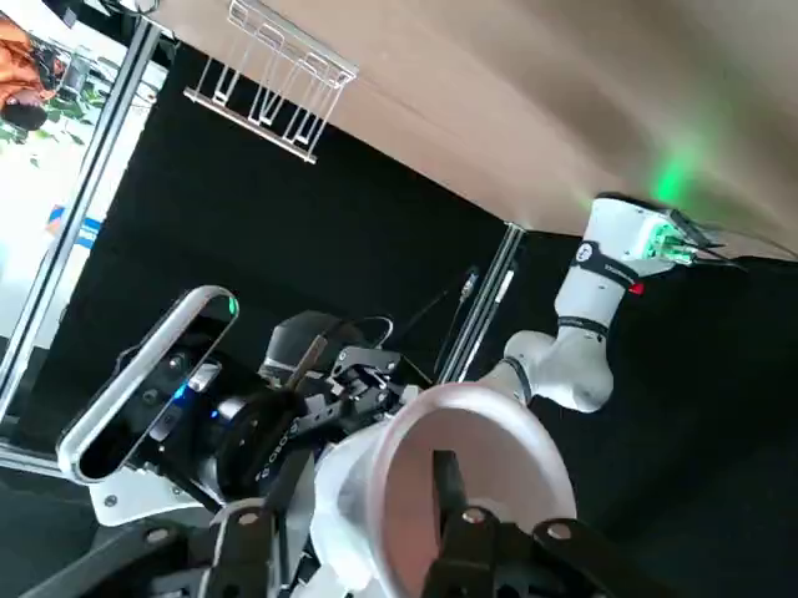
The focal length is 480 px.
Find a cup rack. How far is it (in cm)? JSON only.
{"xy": [303, 74], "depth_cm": 97.9}
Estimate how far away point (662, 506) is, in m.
0.880
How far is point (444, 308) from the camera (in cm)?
161.2
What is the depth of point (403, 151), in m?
1.294
